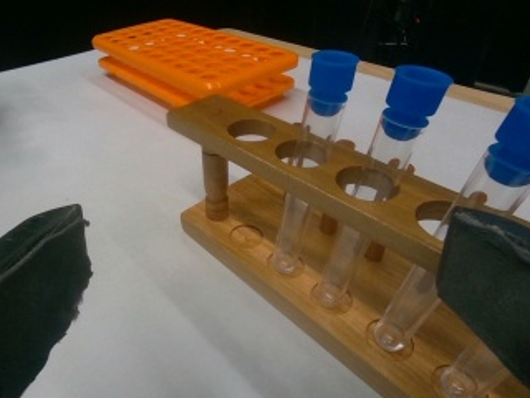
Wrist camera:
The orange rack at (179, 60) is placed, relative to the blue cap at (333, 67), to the left in this shot.
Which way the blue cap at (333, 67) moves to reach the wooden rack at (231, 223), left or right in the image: left.
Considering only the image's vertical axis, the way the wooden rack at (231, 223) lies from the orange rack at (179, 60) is down.
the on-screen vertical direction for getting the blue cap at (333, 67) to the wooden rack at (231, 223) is down
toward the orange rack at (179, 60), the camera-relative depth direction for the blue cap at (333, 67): farther
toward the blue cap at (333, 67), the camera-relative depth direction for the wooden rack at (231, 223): closer
